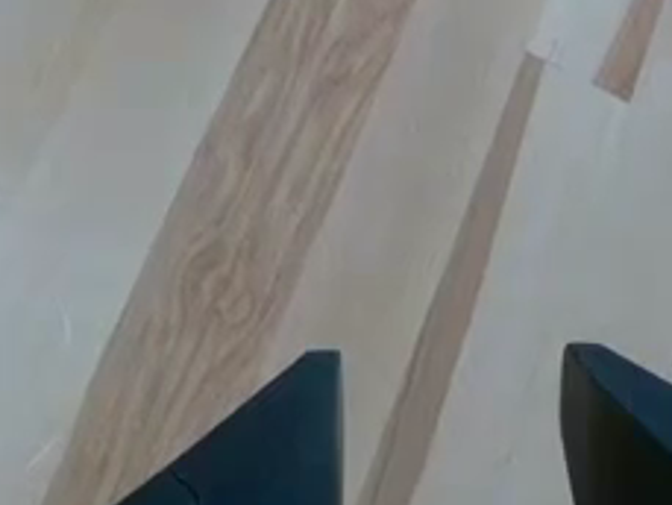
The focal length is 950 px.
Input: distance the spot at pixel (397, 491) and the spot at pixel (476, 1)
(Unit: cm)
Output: From the spot at pixel (397, 491) to the spot at pixel (476, 1) it is 17.2cm.
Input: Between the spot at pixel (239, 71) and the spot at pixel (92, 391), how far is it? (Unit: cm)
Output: The spot at pixel (92, 391) and the spot at pixel (239, 71) are 11.2cm apart.
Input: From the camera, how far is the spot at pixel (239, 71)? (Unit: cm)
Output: The distance between the lens and the spot at pixel (239, 71) is 31.3cm.
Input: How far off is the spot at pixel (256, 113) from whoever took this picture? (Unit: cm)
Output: From where the picture was taken, the spot at pixel (256, 113) is about 31.2cm away.
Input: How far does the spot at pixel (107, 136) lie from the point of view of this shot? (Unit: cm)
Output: Along the camera's viewing axis, the spot at pixel (107, 136) is 30.0cm out.
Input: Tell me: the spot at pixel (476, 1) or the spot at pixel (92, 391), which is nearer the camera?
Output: In the depth comparison of the spot at pixel (476, 1) and the spot at pixel (92, 391), the closer one is the spot at pixel (92, 391).
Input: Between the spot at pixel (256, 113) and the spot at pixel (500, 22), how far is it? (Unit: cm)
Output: In the real scene, the spot at pixel (500, 22) and the spot at pixel (256, 113) are separated by 9.6cm, point to point.
